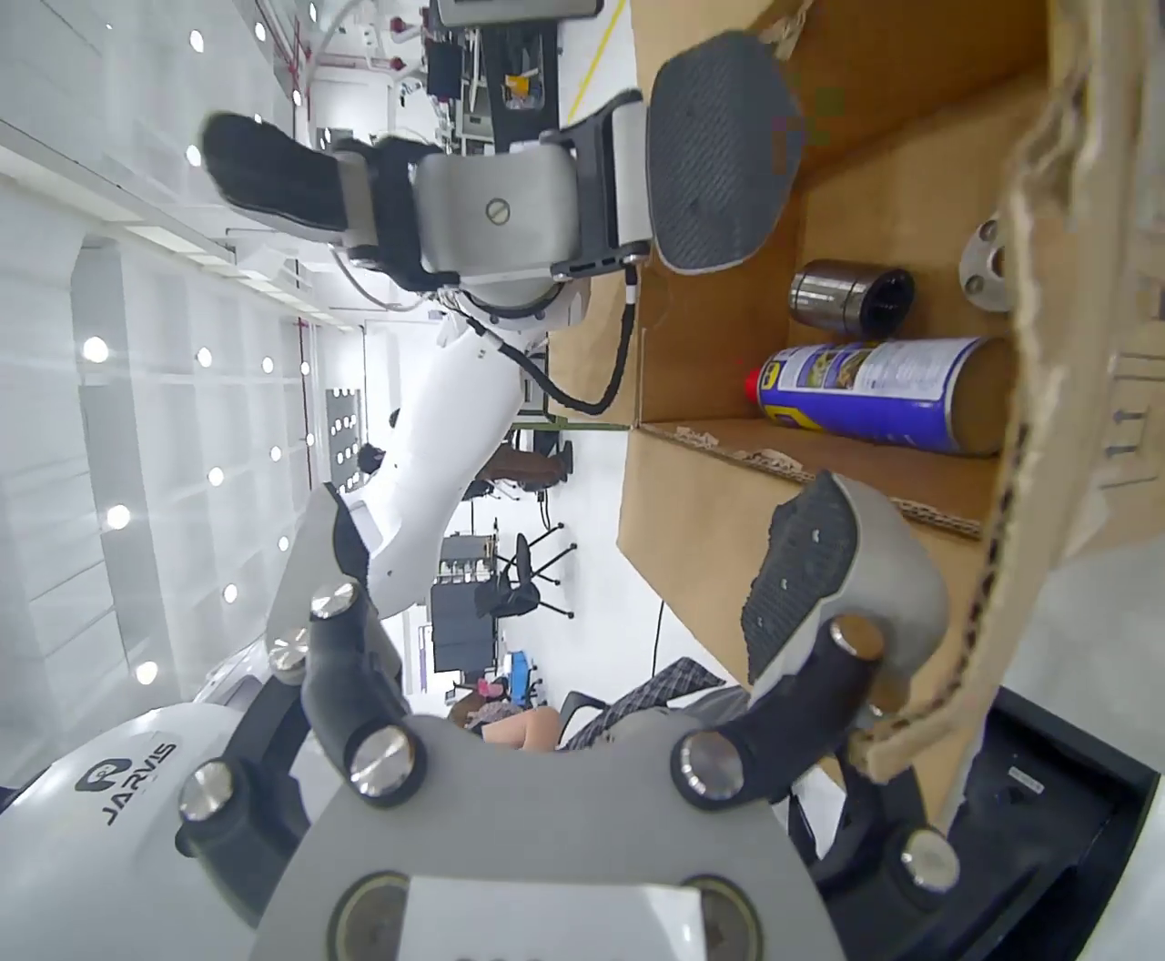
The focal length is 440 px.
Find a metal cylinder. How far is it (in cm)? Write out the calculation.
Position in the image: (847, 298)
Edges: (790, 288), (908, 308)
Span in pixels = √((908 − 790)² + (308 − 288)²) = 120 px
Physical span ≈ 8.2 cm
Distance from the camera = focal length × physical span ÷ span in pixels = 440 × 8.2 ÷ 120 = 30.1 cm
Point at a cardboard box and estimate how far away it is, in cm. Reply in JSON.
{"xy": [940, 125], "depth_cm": 25.2}
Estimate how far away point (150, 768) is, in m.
0.284
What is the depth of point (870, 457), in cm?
23.7
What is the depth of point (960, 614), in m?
0.134
